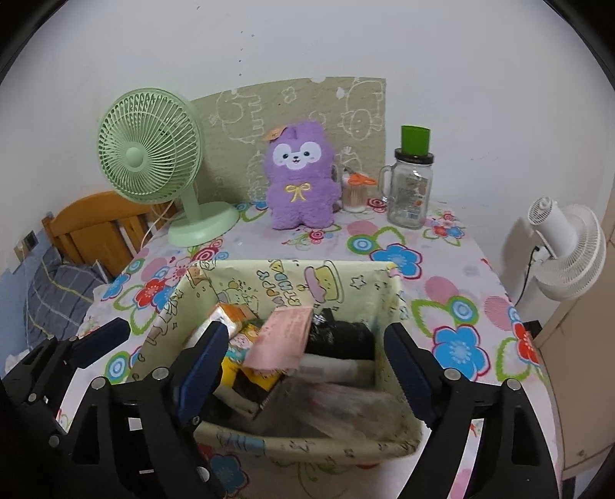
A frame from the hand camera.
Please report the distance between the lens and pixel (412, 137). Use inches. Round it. 13 inches.
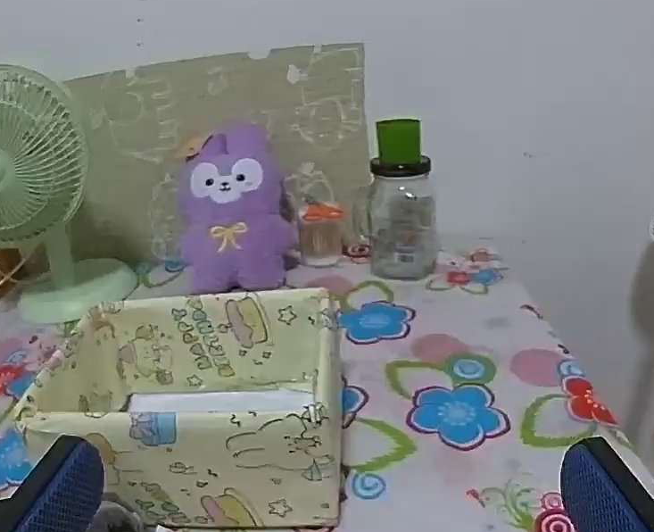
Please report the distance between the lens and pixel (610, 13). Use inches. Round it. 26 inches.
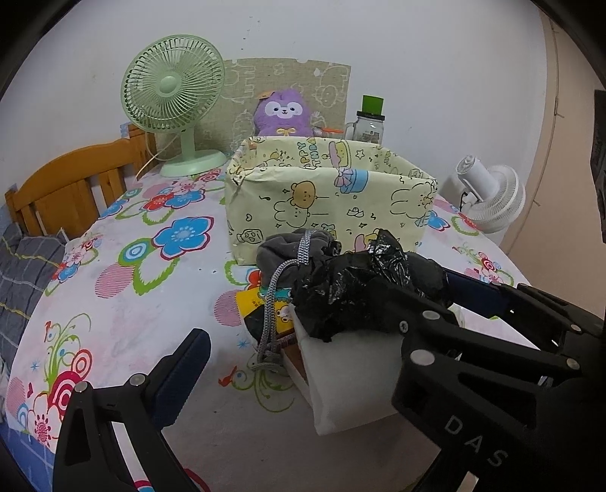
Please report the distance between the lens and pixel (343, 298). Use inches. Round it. 5 inches.
